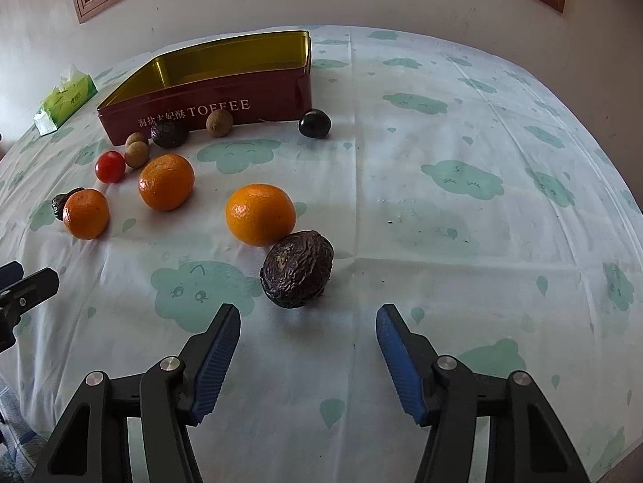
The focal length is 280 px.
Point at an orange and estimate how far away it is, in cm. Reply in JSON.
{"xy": [260, 216], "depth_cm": 13.4}
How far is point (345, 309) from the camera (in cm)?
13.5
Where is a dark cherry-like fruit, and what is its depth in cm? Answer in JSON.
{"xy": [315, 125], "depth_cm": 20.6}
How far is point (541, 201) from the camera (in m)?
0.173
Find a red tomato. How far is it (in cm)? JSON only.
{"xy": [109, 167], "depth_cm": 19.1}
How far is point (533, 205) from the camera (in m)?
0.170
